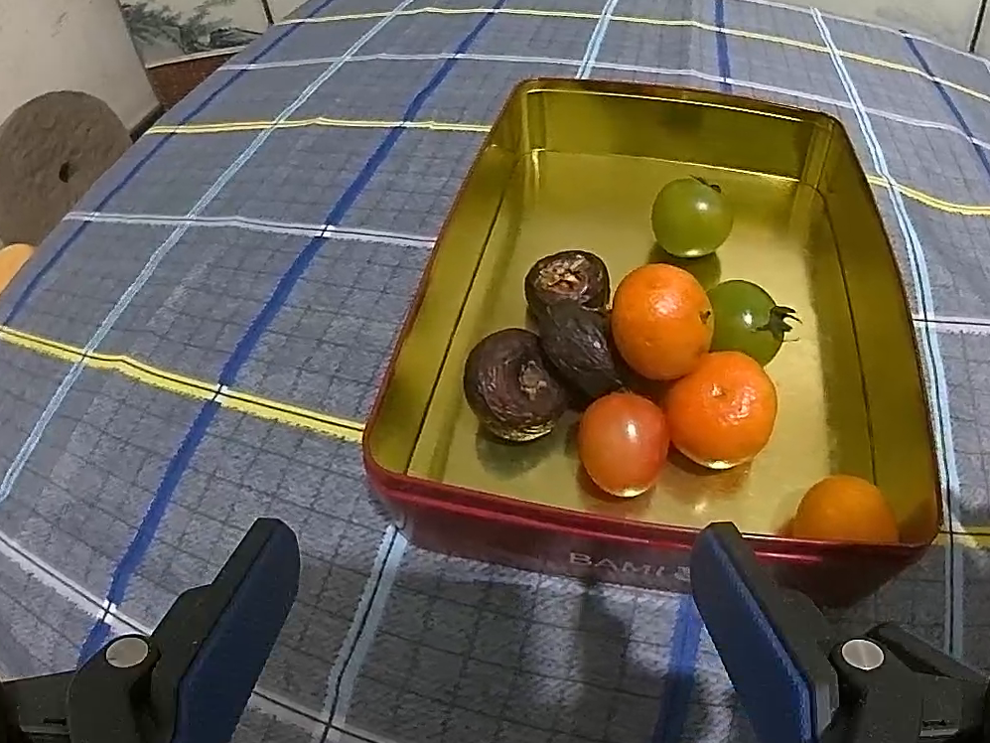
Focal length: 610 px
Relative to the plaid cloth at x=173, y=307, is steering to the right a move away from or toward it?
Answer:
away from
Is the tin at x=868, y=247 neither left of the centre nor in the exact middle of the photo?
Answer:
yes
